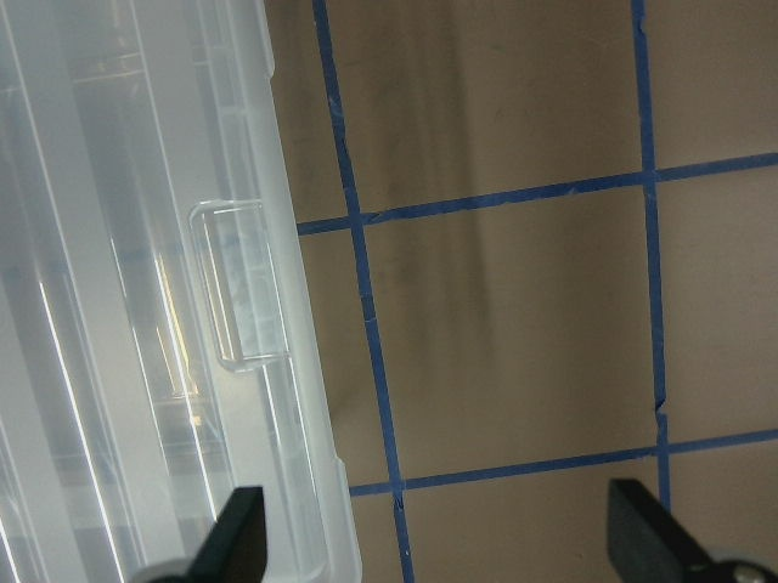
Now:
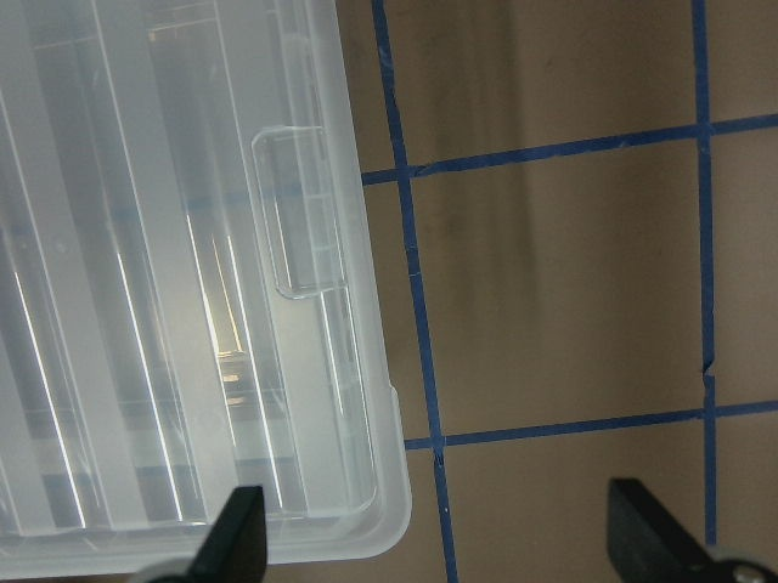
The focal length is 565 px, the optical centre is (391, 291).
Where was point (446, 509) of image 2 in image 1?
[407, 553]
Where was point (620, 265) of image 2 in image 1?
[572, 308]
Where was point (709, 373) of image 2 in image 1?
[661, 411]
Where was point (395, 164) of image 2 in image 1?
[348, 212]
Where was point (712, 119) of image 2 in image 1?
[658, 167]
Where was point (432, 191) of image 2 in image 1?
[385, 238]
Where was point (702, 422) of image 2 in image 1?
[655, 459]
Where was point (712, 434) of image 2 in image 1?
[666, 470]
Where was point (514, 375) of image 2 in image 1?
[472, 418]
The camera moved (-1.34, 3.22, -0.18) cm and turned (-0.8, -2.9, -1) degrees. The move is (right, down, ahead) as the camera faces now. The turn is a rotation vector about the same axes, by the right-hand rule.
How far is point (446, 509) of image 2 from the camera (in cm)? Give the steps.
In image 1: (407, 553)
Lens distortion: small
Without the rotation = (407, 553) rotated by (0.8, 2.9, 1) degrees = (431, 545)
Parallax in y = 545 - 509 = 36 px
Pixels from centre = 545 - 291 = 254 px
Depth = (focal length * move down - pixels from centre * move ahead) / parallax = (565 * 3.22 - 254 * (-0.18)) / 36 = (1819.3 - (-45.72)) / 36 = 1865.02 / 36 = 51.8 cm
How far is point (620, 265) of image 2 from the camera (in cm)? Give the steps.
In image 1: (572, 308)
Lens distortion: small
Without the rotation = (572, 308) rotated by (0.8, 2.9, 1) degrees = (604, 304)
Parallax in y = 304 - 265 = 39 px
Pixels from centre = 304 - 291 = 13 px
Depth = (focal length * move down - pixels from centre * move ahead) / parallax = (565 * 3.22 - 13 * (-0.18)) / 39 = (1819.3 - (-2.34)) / 39 = 1821.64 / 39 = 46.7 cm
